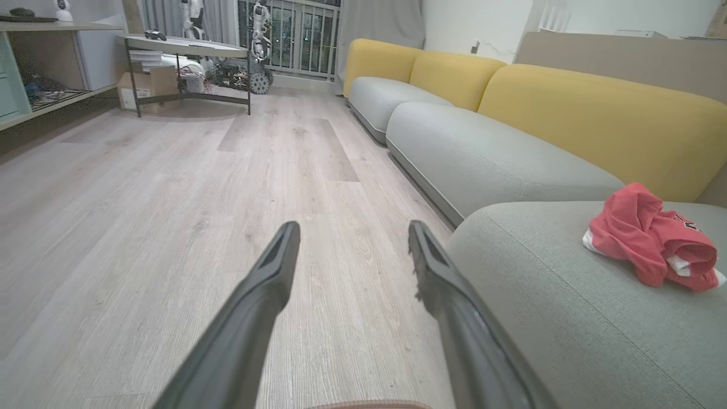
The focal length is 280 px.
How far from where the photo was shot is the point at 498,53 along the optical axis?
7.042ft

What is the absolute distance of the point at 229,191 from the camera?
116.1cm

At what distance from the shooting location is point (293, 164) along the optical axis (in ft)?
4.909

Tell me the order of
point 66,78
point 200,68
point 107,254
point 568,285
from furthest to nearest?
1. point 200,68
2. point 66,78
3. point 107,254
4. point 568,285

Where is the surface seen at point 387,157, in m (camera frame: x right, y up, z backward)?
(0.167, 0.246, -1.815)

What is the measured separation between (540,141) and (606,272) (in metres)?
0.989

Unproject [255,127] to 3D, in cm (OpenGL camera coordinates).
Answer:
(-74.5, 47.2, -194.8)

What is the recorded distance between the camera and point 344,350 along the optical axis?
62.8 cm

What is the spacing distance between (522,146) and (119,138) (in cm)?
198.2

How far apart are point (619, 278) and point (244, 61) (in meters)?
3.388

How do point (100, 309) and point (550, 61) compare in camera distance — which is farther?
point (550, 61)

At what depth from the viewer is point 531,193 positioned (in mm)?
829

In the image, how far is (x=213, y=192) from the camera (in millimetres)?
1134

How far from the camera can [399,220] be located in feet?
3.811

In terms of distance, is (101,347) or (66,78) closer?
(101,347)

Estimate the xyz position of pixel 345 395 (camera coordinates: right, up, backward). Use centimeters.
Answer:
(-3.1, -40.2, -54.4)

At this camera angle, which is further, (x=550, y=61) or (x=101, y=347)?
(x=550, y=61)

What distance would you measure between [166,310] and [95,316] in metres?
0.148

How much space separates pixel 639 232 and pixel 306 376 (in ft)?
2.163

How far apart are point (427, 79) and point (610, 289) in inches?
96.45

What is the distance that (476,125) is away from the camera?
4.273 ft

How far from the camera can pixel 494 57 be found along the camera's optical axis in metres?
2.175

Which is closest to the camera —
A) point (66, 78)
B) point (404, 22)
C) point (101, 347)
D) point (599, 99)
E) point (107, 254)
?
point (101, 347)
